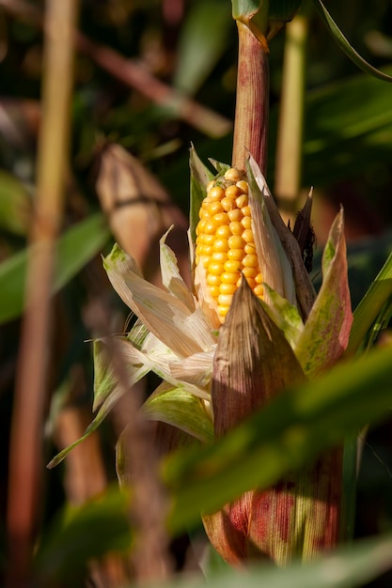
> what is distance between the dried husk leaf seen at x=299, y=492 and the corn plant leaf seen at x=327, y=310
117 mm
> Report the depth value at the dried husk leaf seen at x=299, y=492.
714 mm
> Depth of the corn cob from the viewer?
728 mm
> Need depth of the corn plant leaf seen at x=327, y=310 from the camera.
685 mm
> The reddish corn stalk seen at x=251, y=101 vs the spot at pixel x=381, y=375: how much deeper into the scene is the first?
190 mm
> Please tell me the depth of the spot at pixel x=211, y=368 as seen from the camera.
714 mm
